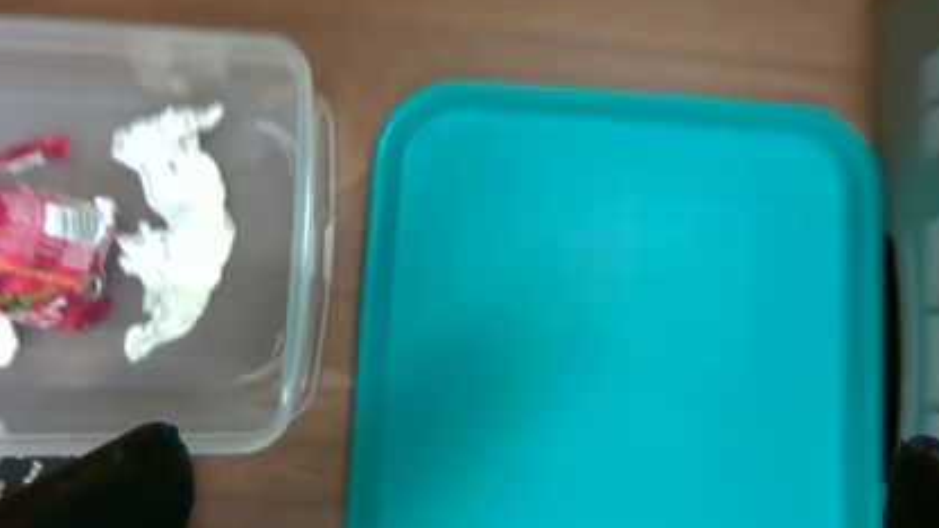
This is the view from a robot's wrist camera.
> How far to the left or right of where the gripper is pointing is the red shiny snack wrapper near (x=10, y=244) in centimeters? No need to be exact. Answer in JSON. Use signs: + is right.
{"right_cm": -28}
> What side-to-side motion aligns the claw with the teal tray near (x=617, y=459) in centimeters? No need to be exact. Answer in JSON. Positive means right.
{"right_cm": 4}
> how far do the fingers have to go forward to get to the red shiny snack wrapper near (x=10, y=244)
(in centimeters) No need to be exact. Answer in JSON.
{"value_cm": 26}
